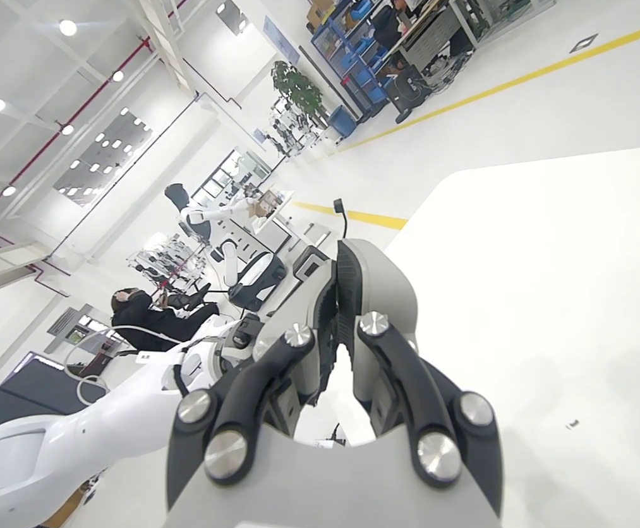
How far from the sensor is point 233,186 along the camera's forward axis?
5.843 meters

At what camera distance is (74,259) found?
5821 mm

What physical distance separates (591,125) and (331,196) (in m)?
2.587

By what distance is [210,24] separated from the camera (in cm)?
545.0

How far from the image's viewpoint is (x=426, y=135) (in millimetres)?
2658

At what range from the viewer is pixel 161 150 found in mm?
5954

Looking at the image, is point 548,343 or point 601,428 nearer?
point 601,428

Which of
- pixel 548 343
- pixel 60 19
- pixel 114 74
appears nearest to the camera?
pixel 548 343

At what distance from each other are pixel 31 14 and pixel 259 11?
2941mm

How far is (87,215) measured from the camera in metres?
5.769

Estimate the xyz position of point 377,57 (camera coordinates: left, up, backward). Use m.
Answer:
(-0.835, 2.969, -3.880)

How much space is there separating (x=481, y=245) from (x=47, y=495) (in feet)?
2.263

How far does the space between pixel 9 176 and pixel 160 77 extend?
3.251 metres

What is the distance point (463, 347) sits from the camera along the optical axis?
38.5cm

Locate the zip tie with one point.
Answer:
(340,208)

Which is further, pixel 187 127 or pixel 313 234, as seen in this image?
pixel 187 127

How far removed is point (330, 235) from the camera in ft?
9.253

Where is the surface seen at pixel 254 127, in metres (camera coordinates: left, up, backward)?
(1.376, 2.924, -5.980)
